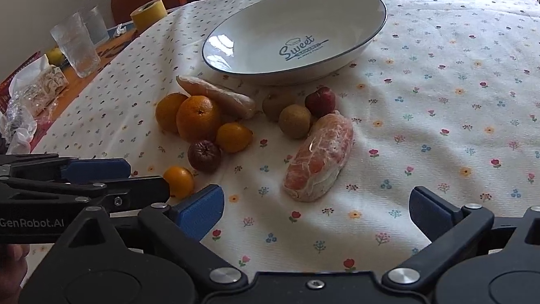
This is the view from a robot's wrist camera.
1. Measured from the camera, is the plate located at (359, 8) closer or farther than the wrapped peeled citrus?
(A) closer
(B) farther
B
2. Which vertical direction in the frame gets the plate located at (359, 8) over to the wrapped peeled citrus?
(A) up
(B) down
B
3. In which direction, left or right, would the plate located at (359, 8) need to slide to be horizontally centred in this wrist-camera image?
(A) right
(B) left
B
